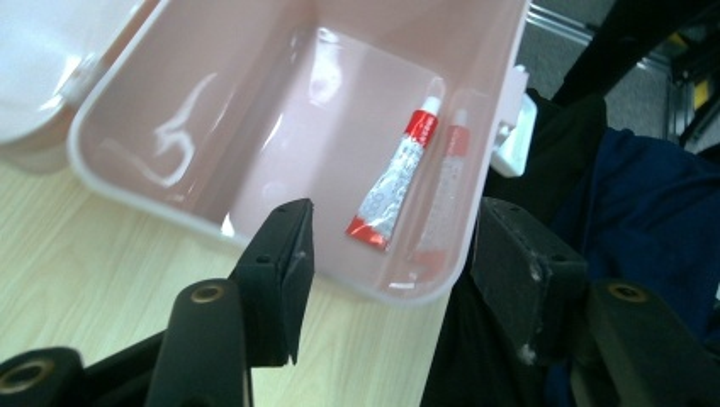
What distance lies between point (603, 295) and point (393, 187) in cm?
20.8

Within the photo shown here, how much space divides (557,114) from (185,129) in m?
0.358

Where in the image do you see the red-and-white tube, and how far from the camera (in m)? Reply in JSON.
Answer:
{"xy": [391, 178], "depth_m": 0.272}

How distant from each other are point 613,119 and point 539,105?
1020mm

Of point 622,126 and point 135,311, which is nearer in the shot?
point 135,311

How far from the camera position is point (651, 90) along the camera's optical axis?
1251mm

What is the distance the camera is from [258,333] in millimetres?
74

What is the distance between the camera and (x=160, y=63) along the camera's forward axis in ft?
0.559

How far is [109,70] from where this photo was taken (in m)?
0.143

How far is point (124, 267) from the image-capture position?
23.9 cm

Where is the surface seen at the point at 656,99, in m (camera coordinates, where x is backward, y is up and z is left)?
(-1.242, 0.354, -1.016)

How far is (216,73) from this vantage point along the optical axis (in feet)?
0.761

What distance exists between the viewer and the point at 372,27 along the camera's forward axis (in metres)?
0.301

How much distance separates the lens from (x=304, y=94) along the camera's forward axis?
29.3cm

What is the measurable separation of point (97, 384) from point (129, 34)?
0.497ft

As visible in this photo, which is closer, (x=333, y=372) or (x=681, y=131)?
(x=333, y=372)

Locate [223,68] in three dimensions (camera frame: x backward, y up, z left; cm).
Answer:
(-23.8, 8.8, 8.8)
